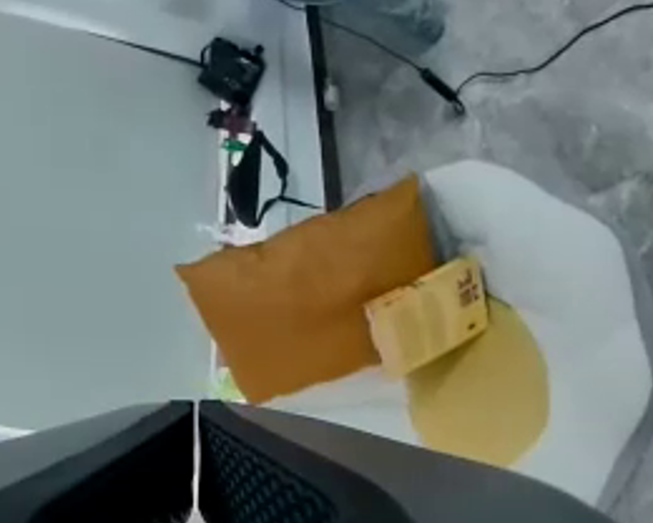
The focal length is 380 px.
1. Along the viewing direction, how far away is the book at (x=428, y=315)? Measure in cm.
That's 75.8 centimetres.
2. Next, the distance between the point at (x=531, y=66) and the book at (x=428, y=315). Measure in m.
About 0.820 metres, straight-line.
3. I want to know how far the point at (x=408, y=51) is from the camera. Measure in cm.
143.7 centimetres from the camera.
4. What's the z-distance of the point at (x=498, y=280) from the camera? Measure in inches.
I'd say 31.0 inches.
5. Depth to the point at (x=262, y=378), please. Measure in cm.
The depth is 84.8 centimetres.
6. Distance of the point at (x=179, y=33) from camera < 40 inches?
no
